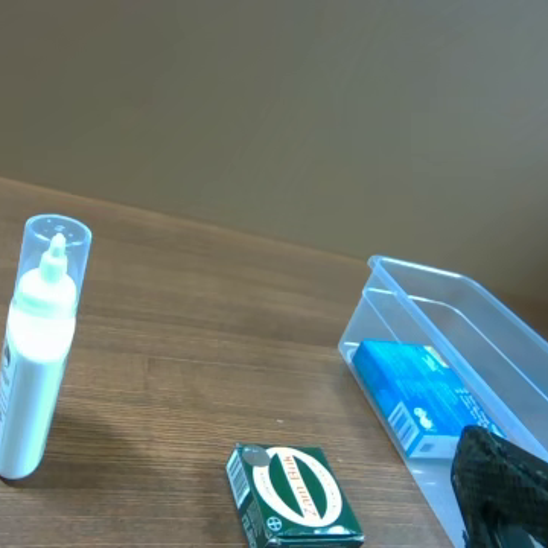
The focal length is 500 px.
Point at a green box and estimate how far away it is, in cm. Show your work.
Location: (286, 493)
Endpoints: (233, 495), (343, 495)
Apparent size = 343 − 233 = 110 px
Actual size ≈ 6.5 cm
Depth = focal length × actual size / apparent size = 500 × 6.5 / 110 = 29.5 cm
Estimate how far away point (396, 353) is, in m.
0.43
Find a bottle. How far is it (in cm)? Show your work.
Location: (40, 332)
Endpoints: (4, 342), (67, 353)
Apparent size = √((67 − 4)² + (353 − 342)²) = 64 px
Actual size ≈ 2.8 cm
Depth = focal length × actual size / apparent size = 500 × 2.8 / 64 = 21.9 cm
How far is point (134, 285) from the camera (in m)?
0.47
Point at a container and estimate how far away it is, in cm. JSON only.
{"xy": [402, 302], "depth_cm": 40.5}
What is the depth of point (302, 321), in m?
0.51
